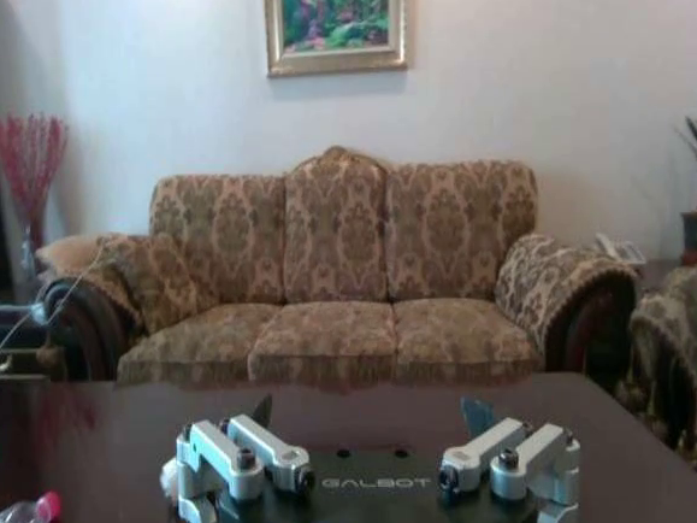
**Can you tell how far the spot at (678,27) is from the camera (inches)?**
82.4in

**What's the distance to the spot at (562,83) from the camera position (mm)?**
2155mm

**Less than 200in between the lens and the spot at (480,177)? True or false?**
true

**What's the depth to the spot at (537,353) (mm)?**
1368mm

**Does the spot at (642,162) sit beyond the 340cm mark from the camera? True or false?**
false

